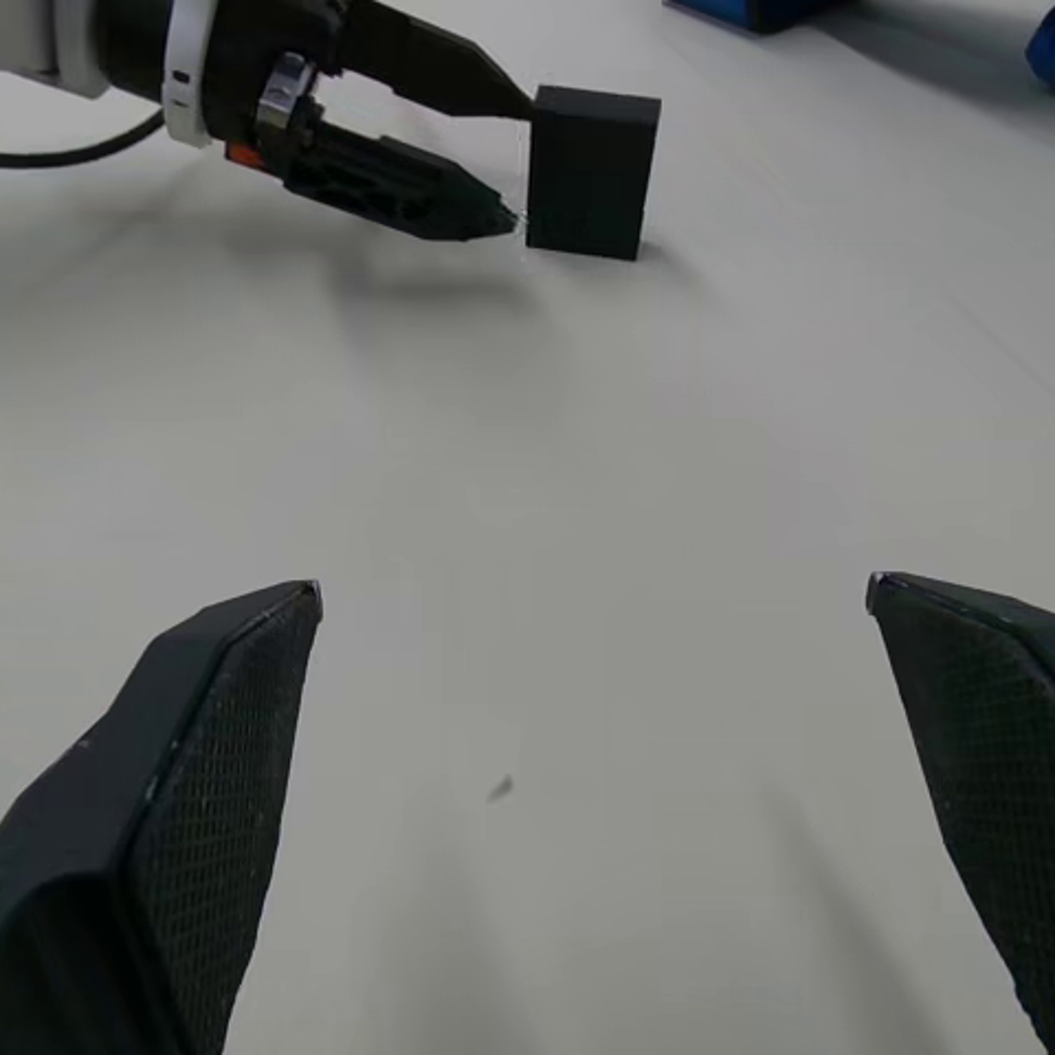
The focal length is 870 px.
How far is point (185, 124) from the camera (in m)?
0.275
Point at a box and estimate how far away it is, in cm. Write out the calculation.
Location: (592, 172)
Endpoints: (578, 254), (598, 93)
Apparent span = √((598 - 578)² + (254 - 93)²) = 162 px
Actual span ≈ 5.7 cm
Depth = focal length · actual span / apparent span = 870 · 5.7 / 162 = 30.6 cm
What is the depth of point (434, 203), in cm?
29.4
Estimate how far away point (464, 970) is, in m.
0.164
